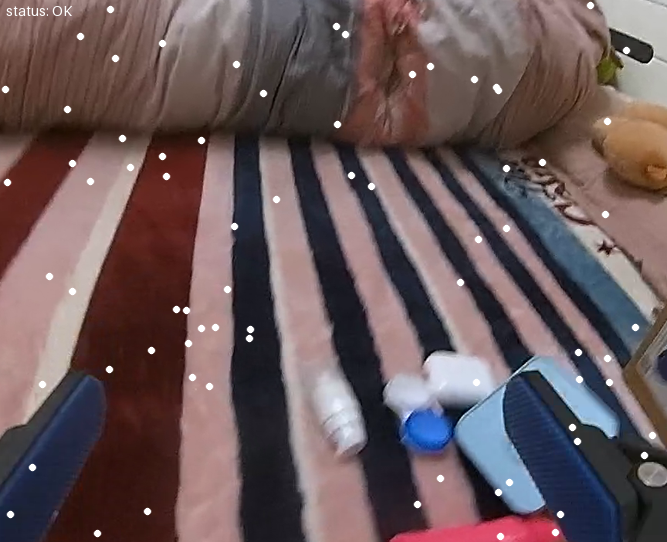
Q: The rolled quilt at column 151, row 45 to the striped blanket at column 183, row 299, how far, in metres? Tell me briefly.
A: I'd say 0.318 metres.
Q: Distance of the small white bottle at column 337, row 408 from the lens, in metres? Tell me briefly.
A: Roughly 0.270 metres.
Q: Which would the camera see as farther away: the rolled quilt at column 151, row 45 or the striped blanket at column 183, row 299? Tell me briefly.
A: The rolled quilt is further away.
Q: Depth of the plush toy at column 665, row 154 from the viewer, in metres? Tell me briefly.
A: Roughly 0.533 metres.
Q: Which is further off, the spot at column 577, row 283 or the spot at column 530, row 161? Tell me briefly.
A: The spot at column 530, row 161 is deeper.
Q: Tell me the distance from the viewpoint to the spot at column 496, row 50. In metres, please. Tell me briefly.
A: About 0.559 metres.
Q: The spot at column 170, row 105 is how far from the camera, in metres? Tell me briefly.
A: 0.516 metres or so.
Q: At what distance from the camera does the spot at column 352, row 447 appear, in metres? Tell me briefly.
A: Roughly 0.260 metres.
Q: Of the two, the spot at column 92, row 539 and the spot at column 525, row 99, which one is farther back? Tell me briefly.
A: The spot at column 525, row 99 is the more distant one.
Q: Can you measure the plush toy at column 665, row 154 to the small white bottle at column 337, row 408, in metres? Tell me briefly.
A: It's about 0.587 metres.
